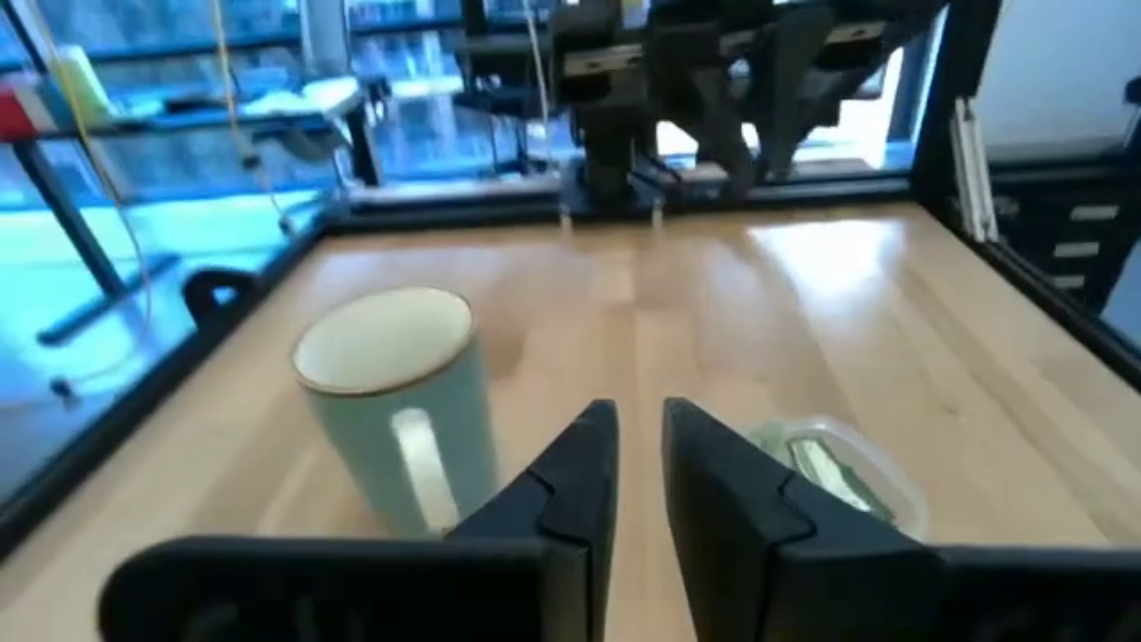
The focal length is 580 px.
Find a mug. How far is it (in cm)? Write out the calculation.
Position in the image: (385, 355)
Edges: (323, 426), (486, 398)
Apparent size = sqrt((486 - 323)^2 + (426 - 398)^2) = 165 px
Real size: about 8.2 cm
Depth = focal length * real size / apparent size = 580 * 8.2 / 165 = 28.8 cm
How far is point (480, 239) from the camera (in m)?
0.681
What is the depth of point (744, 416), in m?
0.392
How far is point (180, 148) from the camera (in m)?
3.428
